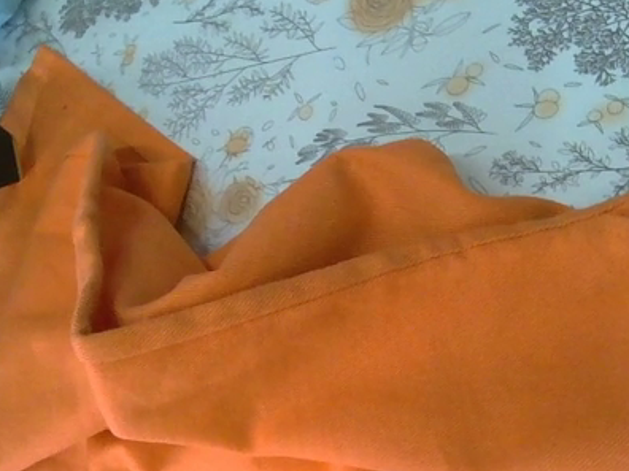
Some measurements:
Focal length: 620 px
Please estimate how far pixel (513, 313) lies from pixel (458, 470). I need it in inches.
2.6
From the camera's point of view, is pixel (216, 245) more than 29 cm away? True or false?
True
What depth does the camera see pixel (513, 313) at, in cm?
24.4
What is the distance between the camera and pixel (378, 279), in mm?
246
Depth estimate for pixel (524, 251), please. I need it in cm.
24.4
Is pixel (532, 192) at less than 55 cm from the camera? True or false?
True
